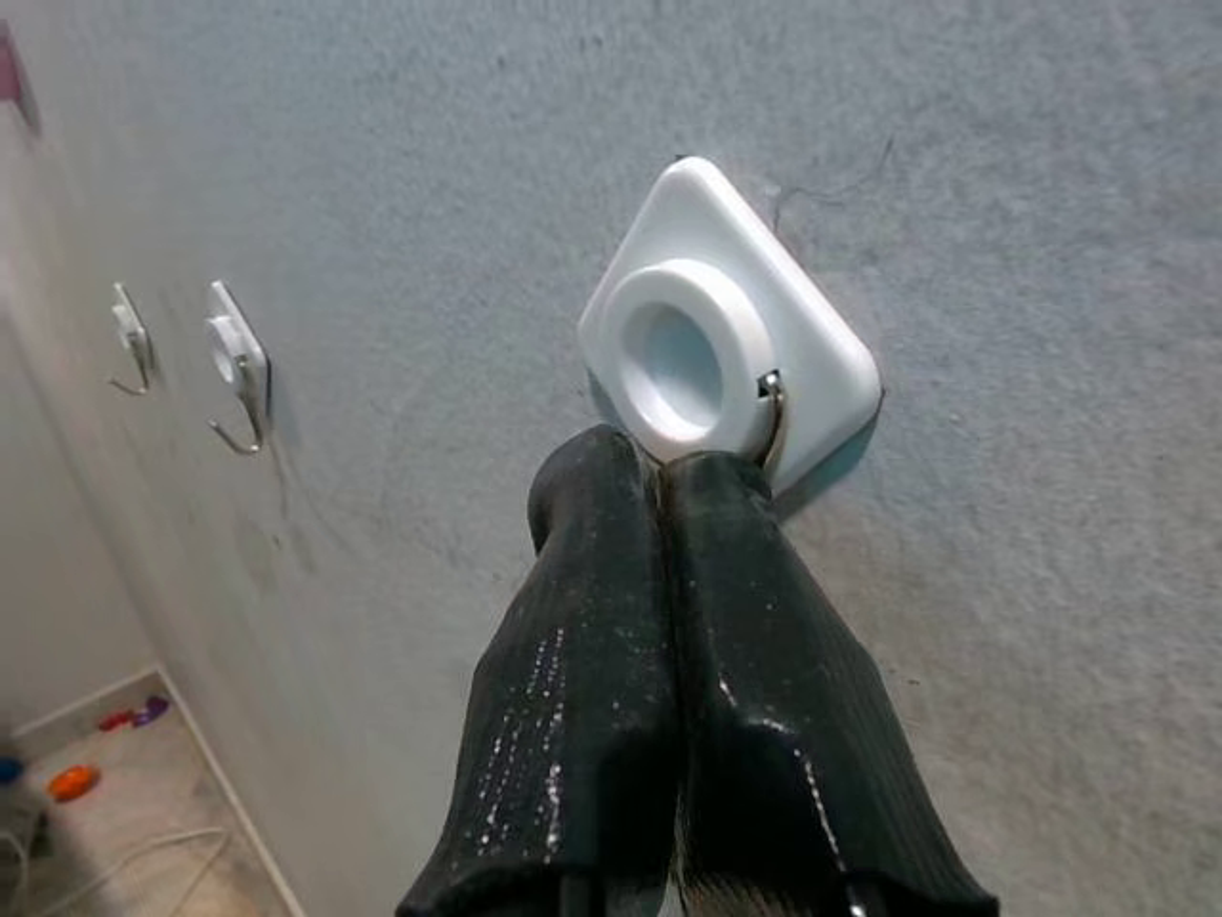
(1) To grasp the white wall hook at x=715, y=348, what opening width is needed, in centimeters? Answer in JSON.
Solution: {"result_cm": 4.8}
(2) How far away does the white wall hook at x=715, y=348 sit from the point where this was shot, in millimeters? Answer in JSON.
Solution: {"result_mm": 115}
